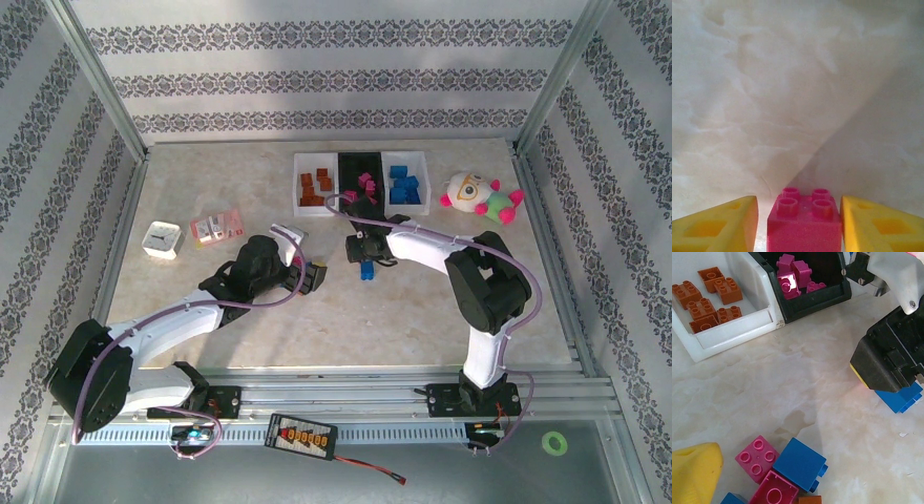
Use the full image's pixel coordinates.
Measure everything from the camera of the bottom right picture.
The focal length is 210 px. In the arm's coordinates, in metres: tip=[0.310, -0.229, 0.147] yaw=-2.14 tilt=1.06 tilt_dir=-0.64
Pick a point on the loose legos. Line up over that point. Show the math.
Loose legos: at (781, 473)
Going straight down, the gripper lands at: (809, 485)
Error right in the image: about -0.025 m
Error up in the image: about 0.009 m
Image right, in the arm's axes = (cos(yaw), sin(yaw)) = (cos(-2.14), sin(-2.14)) = (-0.539, -0.842)
Image up, in the arm's axes = (-sin(yaw), cos(yaw)) = (0.842, -0.539)
Move = error right * image right + error up * image up = -0.025 * (-0.539, -0.842) + 0.009 * (0.842, -0.539) = (0.021, 0.016) m
Goal = tip + move = (0.310, -0.229) + (0.021, 0.016) = (0.331, -0.213) m
Distance to move = sqrt(0.021^2 + 0.016^2) = 0.026 m
Lined up before the move (within 0.02 m)? 0.026 >= 0.02, so no
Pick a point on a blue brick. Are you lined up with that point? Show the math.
Blue brick: at (901, 398)
Going straight down, the gripper lands at: (809, 485)
Error right in the image: about 0.100 m
Error up in the image: about 0.090 m
Image right, in the arm's axes = (cos(yaw), sin(yaw)) = (cos(-2.14), sin(-2.14)) = (-0.539, -0.842)
Image up, in the arm's axes = (-sin(yaw), cos(yaw)) = (0.842, -0.539)
Move = error right * image right + error up * image up = 0.100 * (-0.539, -0.842) + 0.090 * (0.842, -0.539) = (0.022, -0.133) m
Goal = tip + move = (0.310, -0.229) + (0.022, -0.133) = (0.332, -0.362) m
Distance to move = sqrt(0.022^2 + (-0.133)^2) = 0.135 m
Lined up (within 0.02 m)? 0.135 >= 0.02, so no
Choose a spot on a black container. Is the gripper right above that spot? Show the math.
Black container: at (815, 297)
Going straight down, the gripper lands at: (809, 485)
Error right in the image: about -0.003 m
Error up in the image: about 0.242 m
Image right, in the arm's axes = (cos(yaw), sin(yaw)) = (cos(-2.14), sin(-2.14)) = (-0.539, -0.842)
Image up, in the arm's axes = (-sin(yaw), cos(yaw)) = (0.842, -0.539)
Move = error right * image right + error up * image up = -0.003 * (-0.539, -0.842) + 0.242 * (0.842, -0.539) = (0.205, -0.128) m
Goal = tip + move = (0.310, -0.229) + (0.205, -0.128) = (0.515, -0.357) m
Distance to move = sqrt(0.205^2 + (-0.128)^2) = 0.242 m
Lined up (within 0.02 m)? 0.242 >= 0.02, so no
